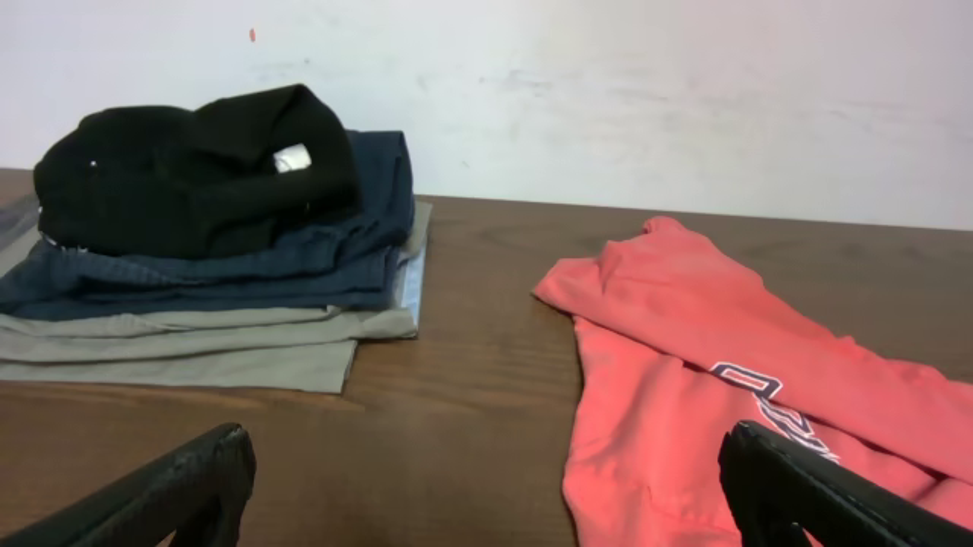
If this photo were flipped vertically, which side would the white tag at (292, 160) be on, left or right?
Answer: left
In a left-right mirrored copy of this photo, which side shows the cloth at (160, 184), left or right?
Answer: right
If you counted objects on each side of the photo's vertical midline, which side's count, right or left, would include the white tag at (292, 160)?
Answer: left
